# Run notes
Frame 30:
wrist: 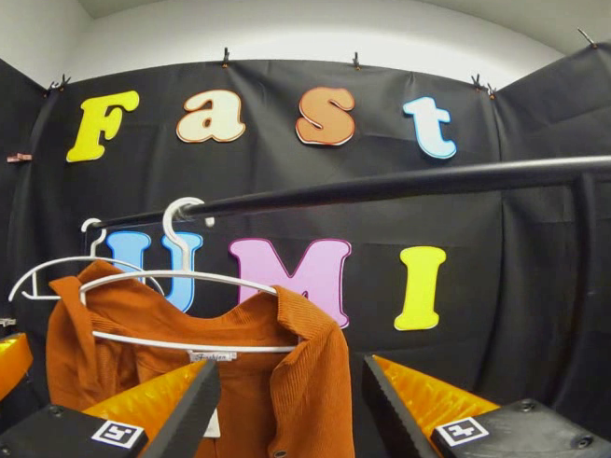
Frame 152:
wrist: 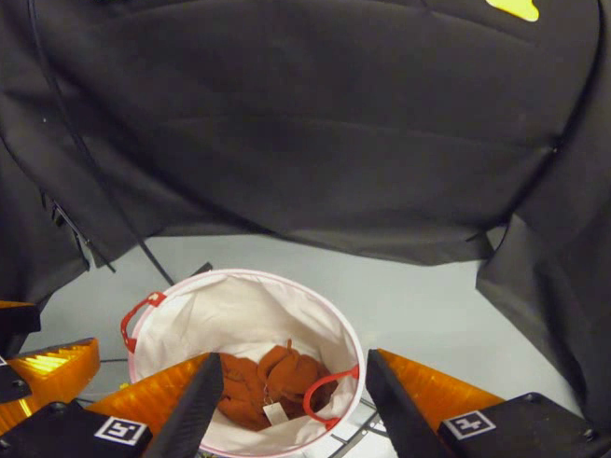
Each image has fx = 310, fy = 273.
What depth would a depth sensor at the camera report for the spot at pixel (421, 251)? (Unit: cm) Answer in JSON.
{"result_cm": 124.8}
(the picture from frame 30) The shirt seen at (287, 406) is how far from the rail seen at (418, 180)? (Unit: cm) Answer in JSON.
{"result_cm": 32.4}
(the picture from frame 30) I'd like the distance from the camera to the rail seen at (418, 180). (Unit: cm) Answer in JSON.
{"result_cm": 19.6}
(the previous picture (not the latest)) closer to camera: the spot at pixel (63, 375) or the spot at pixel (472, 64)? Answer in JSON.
{"result": "spot at pixel (63, 375)"}
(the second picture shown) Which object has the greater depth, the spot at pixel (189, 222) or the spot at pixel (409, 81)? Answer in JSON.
{"result": "spot at pixel (189, 222)"}
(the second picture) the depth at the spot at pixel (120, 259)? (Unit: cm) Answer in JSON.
{"result_cm": 111.2}
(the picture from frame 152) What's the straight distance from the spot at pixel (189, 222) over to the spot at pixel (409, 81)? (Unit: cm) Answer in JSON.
{"result_cm": 95.2}
